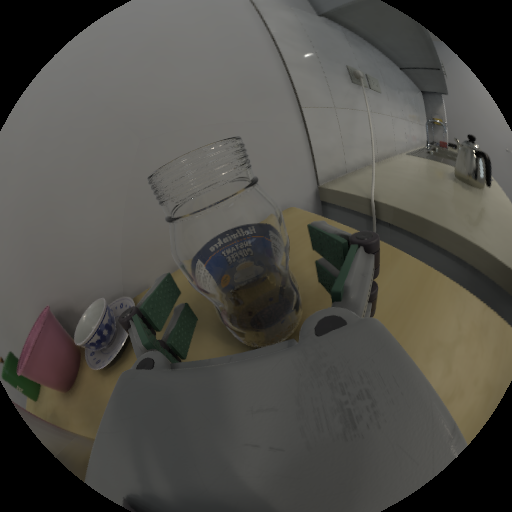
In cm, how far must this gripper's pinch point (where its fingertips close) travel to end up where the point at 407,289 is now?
17.7

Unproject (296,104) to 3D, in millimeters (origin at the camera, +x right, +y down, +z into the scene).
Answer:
(93, -347, 276)

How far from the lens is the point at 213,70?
0.574ft

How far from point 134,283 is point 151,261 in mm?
65

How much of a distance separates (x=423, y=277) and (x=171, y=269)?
415 millimetres

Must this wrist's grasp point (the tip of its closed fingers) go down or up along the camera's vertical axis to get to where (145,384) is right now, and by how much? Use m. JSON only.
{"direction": "down", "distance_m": 0.017}

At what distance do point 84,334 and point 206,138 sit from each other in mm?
415

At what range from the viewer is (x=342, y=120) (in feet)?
1.11

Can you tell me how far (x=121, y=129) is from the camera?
163mm

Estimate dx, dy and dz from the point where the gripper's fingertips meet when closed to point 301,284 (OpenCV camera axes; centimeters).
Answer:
(6.1, 1.6, 6.9)

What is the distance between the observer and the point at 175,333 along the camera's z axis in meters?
0.10

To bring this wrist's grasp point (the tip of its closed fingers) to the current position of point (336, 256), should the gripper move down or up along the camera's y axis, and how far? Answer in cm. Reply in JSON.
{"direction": "up", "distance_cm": 1.7}

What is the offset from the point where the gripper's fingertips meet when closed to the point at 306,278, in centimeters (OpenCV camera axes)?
(6.9, 1.0, 7.3)

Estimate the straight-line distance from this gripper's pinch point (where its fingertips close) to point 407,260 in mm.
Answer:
207

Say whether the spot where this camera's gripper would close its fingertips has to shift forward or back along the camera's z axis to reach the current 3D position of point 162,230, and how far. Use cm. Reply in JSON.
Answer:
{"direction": "forward", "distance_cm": 15.2}

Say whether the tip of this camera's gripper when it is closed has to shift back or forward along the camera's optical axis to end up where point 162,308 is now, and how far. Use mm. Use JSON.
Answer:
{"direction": "back", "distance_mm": 30}

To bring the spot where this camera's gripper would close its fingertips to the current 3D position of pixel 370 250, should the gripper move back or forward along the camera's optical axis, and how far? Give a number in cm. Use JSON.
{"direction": "back", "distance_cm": 6.2}

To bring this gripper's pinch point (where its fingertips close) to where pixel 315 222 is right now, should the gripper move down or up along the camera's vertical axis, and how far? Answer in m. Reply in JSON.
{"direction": "up", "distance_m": 0.040}

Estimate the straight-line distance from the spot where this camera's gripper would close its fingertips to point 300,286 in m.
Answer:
0.09

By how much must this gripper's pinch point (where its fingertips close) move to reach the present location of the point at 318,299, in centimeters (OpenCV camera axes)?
(7.5, 2.9, 4.5)
